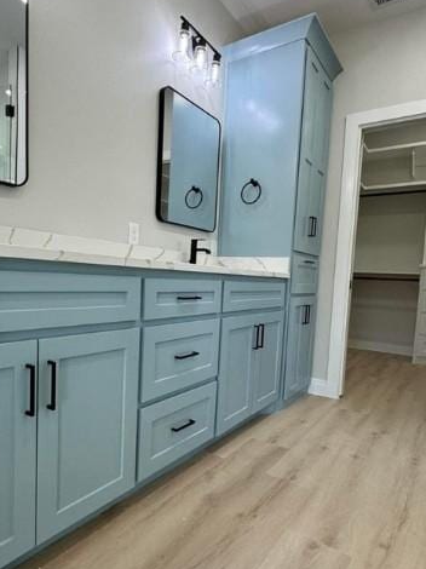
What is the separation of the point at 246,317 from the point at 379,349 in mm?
3289

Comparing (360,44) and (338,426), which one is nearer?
(338,426)

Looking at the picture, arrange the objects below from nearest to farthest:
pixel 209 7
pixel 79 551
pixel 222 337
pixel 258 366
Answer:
pixel 79 551 < pixel 222 337 < pixel 258 366 < pixel 209 7

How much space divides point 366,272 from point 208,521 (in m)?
3.70

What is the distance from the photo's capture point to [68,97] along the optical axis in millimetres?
1433

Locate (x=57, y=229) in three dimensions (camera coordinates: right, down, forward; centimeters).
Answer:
(-61, -21, 138)

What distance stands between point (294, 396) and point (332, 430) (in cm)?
51

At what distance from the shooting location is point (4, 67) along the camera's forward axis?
1.22 meters

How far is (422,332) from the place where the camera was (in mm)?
3767

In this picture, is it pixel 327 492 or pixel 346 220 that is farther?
pixel 346 220

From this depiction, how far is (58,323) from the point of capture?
2.89ft

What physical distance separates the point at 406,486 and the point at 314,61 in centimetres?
229

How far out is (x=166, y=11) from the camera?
75.6 inches

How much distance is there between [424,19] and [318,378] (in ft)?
7.68

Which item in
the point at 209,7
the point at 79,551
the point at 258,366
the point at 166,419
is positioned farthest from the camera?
the point at 209,7

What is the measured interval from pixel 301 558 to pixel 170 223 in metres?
1.57

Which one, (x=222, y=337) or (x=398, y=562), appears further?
(x=222, y=337)

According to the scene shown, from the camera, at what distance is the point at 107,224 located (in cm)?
160

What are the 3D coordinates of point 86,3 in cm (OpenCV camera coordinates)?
(-52, -112, 151)

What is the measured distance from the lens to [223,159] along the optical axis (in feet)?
7.86

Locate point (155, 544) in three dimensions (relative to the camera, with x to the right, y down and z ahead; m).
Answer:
(-0.17, 0.78, 1.00)

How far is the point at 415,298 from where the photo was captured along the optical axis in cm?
424

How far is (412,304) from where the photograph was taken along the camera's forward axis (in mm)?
4253
